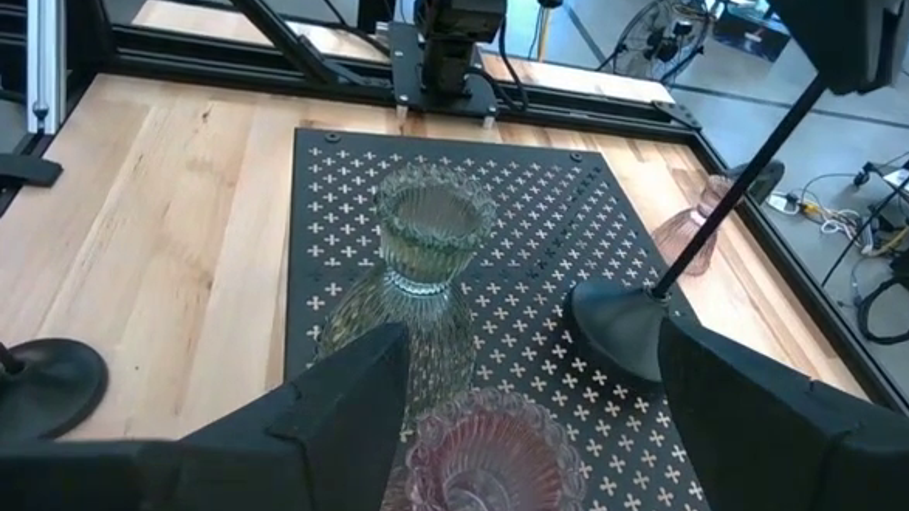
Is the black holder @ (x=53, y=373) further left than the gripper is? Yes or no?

Yes

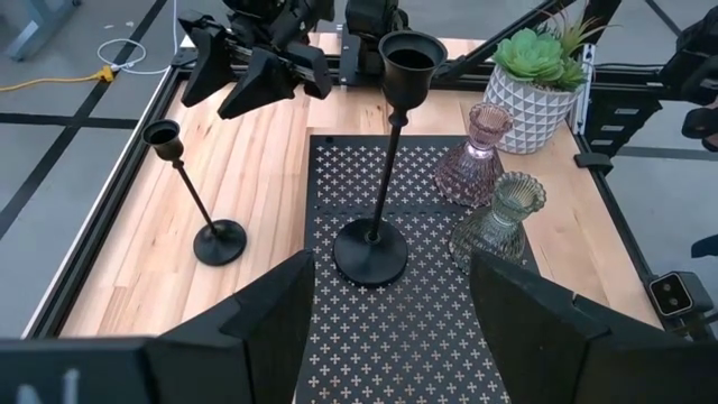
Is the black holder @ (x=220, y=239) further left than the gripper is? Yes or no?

Yes

